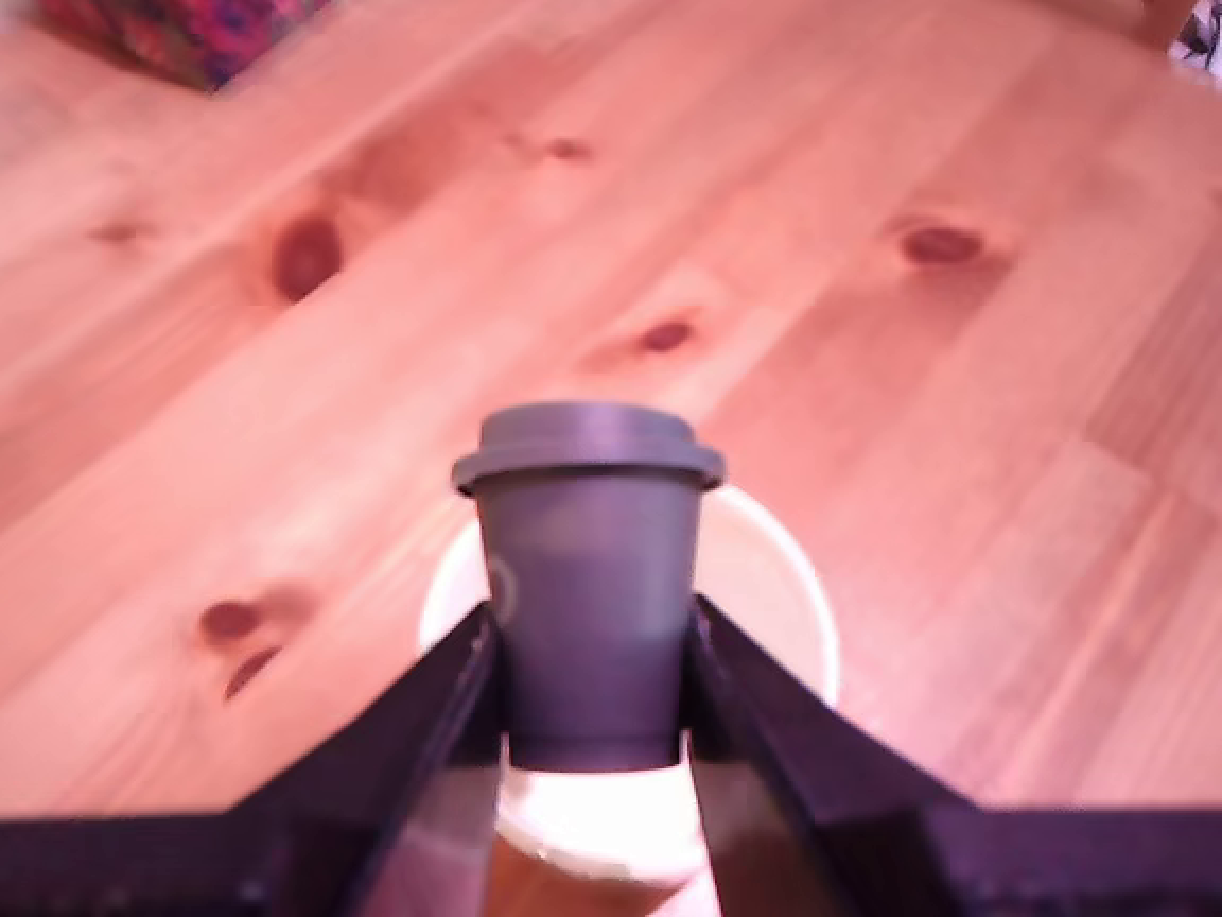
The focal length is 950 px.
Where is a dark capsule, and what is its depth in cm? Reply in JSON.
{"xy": [586, 582], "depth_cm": 11.1}
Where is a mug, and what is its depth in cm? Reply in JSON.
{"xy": [781, 567], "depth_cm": 20.1}
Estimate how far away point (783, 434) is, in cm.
30.8
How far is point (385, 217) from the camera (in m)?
0.37
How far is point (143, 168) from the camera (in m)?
0.39
